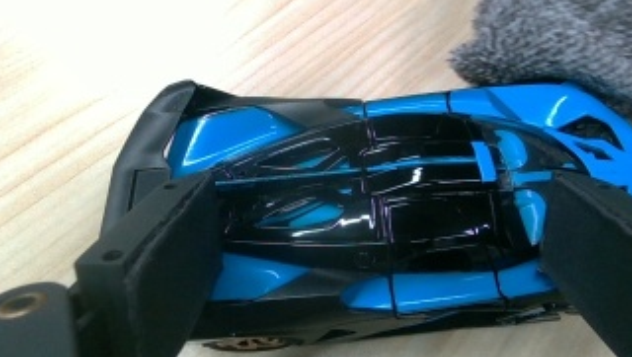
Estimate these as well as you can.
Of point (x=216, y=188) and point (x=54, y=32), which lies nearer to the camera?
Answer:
Looks like point (x=216, y=188).
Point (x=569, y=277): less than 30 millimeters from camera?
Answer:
No
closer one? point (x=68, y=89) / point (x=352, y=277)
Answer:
Closer: point (x=352, y=277)
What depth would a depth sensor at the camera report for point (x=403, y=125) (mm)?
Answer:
I'd say 100 millimeters.
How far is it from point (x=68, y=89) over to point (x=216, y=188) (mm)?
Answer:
Estimated: 111 millimeters.
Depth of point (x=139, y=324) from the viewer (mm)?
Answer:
I'd say 64 millimeters.
